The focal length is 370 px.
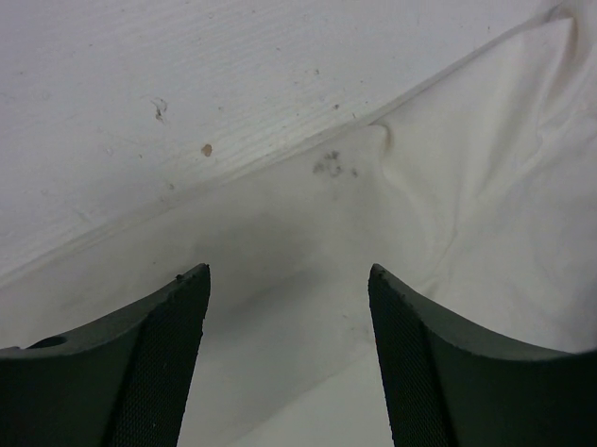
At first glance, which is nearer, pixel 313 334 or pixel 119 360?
pixel 119 360

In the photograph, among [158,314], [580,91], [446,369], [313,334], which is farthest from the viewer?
[580,91]

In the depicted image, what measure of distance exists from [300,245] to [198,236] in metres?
0.051

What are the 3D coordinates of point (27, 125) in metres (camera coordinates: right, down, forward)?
(-0.113, -0.041, 0.154)

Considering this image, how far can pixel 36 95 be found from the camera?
154mm

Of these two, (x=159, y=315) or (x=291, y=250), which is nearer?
(x=159, y=315)

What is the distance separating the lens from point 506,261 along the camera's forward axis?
0.228m

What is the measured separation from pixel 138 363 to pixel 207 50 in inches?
5.61

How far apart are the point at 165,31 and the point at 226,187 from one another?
7.4 cm

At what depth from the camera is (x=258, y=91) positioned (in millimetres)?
180

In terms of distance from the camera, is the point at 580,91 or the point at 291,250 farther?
the point at 580,91

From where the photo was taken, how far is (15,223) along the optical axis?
0.156 meters

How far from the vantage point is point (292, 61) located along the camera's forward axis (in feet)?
0.601

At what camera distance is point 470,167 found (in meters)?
0.215

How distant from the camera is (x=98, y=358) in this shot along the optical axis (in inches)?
2.70

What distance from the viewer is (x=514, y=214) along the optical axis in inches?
8.90

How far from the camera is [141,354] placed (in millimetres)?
86

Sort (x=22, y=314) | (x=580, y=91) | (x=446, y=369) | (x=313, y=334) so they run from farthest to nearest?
1. (x=580, y=91)
2. (x=313, y=334)
3. (x=22, y=314)
4. (x=446, y=369)

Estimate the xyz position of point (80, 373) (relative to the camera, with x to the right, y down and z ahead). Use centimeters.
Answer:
(-3.7, 2.6, 6.3)

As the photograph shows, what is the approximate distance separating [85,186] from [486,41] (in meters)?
0.230

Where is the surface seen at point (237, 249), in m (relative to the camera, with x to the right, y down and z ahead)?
(-0.030, 0.013, 0.183)

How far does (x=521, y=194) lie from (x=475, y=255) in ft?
0.163

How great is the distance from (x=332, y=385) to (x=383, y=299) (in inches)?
4.06
